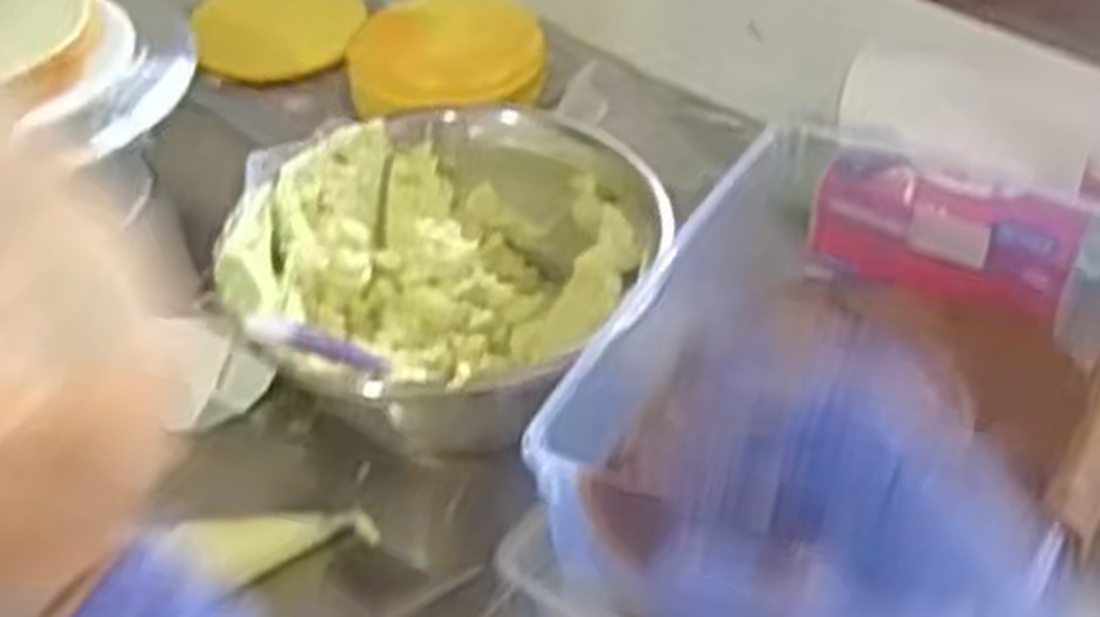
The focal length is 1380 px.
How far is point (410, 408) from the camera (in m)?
0.864
